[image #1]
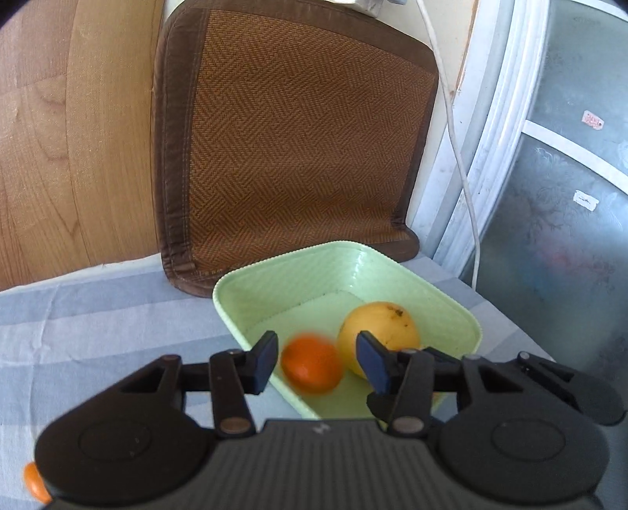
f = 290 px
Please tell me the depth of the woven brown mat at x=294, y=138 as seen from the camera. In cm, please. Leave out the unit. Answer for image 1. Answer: 30
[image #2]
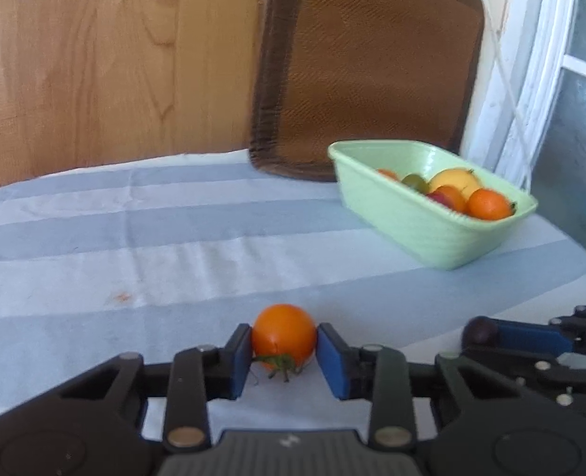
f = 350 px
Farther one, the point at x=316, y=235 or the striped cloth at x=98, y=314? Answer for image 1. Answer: point at x=316, y=235
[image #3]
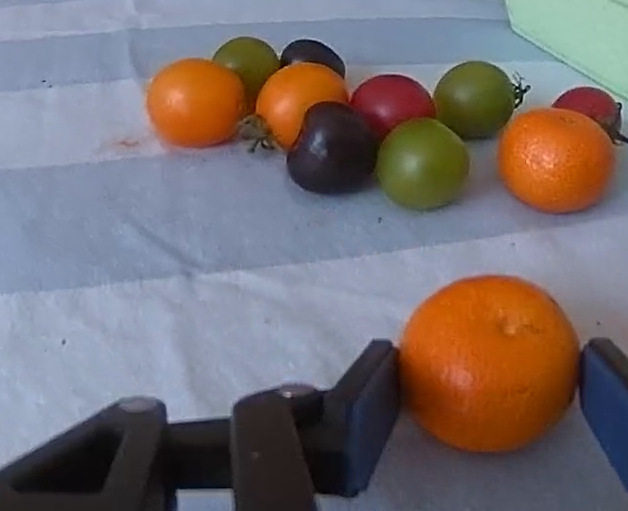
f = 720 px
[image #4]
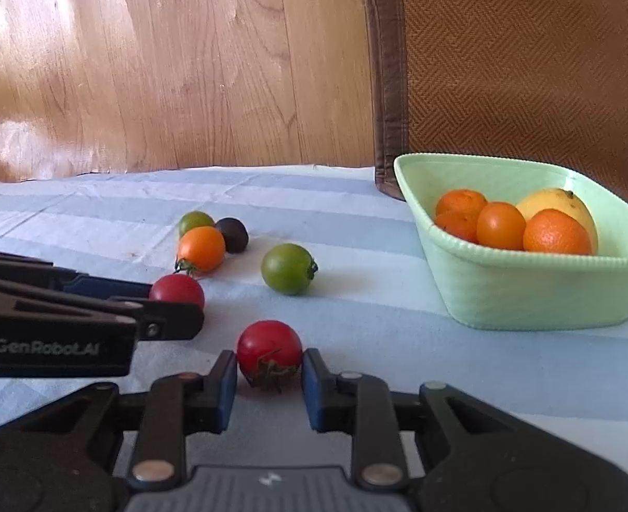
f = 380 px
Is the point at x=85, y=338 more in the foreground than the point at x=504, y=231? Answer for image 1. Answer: Yep
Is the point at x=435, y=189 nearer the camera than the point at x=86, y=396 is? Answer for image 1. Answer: Nope
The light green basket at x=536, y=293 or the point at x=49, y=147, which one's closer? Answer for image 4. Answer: light green basket at x=536, y=293
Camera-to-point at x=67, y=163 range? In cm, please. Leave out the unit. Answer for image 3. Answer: 24
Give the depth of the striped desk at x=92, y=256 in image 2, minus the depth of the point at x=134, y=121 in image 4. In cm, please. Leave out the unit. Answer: -28
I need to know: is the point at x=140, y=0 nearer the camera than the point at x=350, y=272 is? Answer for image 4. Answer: Nope
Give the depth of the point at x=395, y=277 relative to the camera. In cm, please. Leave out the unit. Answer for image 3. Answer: 20
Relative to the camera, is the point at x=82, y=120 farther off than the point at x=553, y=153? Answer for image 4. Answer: Yep
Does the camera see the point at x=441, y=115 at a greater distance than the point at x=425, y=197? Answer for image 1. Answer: Nope
